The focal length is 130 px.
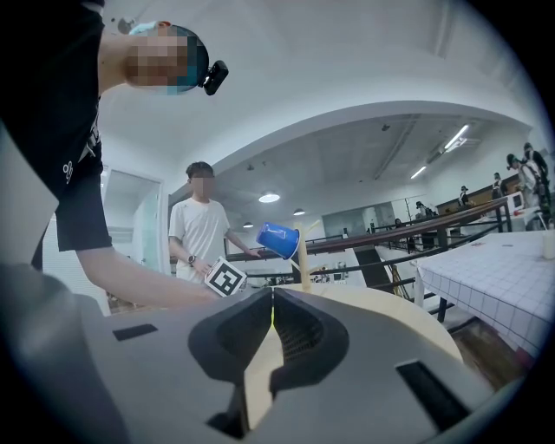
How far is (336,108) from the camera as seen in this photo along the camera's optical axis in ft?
3.073

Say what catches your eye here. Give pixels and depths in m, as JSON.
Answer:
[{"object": "tree", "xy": [303, 259], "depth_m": 0.293}]

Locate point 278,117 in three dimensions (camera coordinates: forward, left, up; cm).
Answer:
(120.0, -4.1, 115.3)

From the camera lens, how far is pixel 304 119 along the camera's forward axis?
1061mm

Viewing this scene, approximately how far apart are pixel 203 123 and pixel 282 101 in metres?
1.566

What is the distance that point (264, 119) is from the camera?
1287 mm

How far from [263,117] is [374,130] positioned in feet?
10.012

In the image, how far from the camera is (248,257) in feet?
4.123

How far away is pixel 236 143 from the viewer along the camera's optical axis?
1.412 meters

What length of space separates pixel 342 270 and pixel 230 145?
1820 millimetres

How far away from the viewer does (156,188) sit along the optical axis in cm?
180.0

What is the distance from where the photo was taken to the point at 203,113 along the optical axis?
1744mm

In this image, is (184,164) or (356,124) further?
(356,124)

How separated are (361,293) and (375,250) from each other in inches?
249.42

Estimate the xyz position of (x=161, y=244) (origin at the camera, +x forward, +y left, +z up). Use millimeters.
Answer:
(1718, 1832, -338)

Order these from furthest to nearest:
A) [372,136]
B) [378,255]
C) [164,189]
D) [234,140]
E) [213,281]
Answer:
[378,255] > [372,136] > [164,189] > [234,140] > [213,281]

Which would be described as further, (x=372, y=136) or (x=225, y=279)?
(x=372, y=136)

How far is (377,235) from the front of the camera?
824 mm
